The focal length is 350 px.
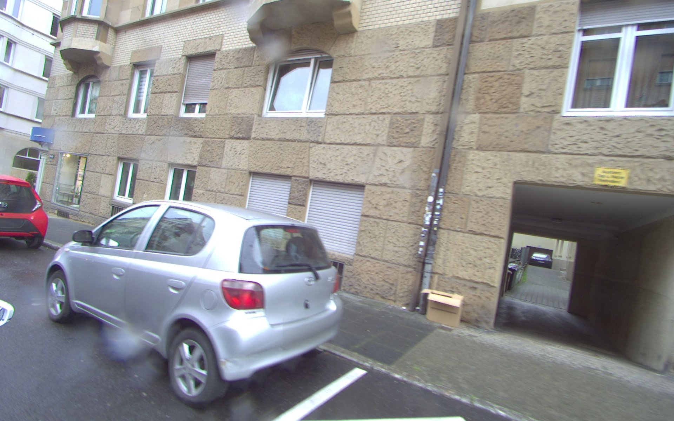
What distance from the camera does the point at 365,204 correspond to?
692 cm

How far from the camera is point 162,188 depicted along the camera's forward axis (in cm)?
1041

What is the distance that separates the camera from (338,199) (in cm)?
742

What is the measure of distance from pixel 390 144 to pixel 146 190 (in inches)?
319

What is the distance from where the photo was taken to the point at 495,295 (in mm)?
5616

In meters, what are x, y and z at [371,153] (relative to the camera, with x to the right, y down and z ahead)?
(0.67, -1.28, 6.93)

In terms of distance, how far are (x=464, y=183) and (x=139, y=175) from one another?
9.96 meters

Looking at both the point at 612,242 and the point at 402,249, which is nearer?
the point at 402,249

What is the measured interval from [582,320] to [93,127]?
18.6 metres

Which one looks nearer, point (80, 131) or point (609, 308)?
point (609, 308)

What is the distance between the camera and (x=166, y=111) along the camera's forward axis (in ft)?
35.0

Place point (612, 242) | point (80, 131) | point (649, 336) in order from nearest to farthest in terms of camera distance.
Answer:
point (649, 336) → point (612, 242) → point (80, 131)

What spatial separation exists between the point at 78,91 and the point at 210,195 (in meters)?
9.60

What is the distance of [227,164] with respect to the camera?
357 inches

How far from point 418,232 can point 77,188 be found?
1483 centimetres

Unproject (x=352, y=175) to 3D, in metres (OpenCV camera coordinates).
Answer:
(0.28, -0.88, 7.14)

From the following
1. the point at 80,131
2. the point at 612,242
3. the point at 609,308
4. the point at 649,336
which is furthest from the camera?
the point at 80,131

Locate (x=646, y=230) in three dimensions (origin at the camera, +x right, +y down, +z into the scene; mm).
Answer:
(6081, 199, 6851)

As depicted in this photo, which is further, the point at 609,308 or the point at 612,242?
the point at 612,242

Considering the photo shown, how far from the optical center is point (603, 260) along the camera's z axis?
1101cm

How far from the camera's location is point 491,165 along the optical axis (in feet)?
19.0

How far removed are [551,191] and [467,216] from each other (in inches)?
61.6

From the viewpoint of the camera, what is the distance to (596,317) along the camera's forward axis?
1072cm
